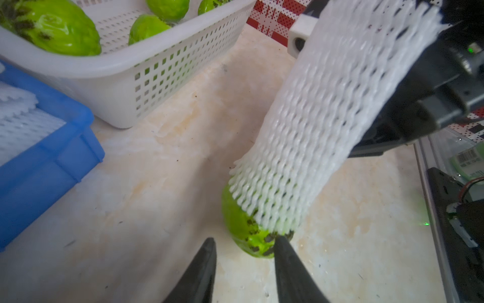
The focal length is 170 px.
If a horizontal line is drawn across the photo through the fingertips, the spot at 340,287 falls below it.
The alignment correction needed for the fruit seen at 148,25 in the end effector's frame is 104 mm to the left and 117 mm up.
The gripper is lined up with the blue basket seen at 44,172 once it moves 138 mm to the left and 22 mm up.
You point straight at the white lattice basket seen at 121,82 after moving 93 mm to the left and 72 mm up.
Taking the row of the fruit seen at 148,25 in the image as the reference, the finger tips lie below it.
